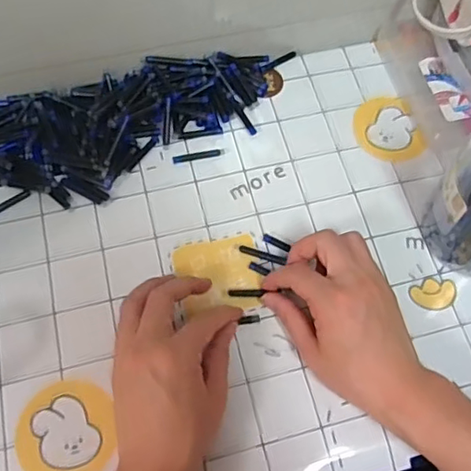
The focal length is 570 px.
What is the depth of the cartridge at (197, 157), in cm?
55.8
